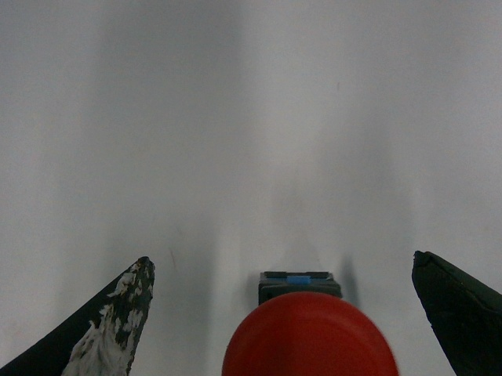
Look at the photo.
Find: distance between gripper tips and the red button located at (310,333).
1.0 inches.

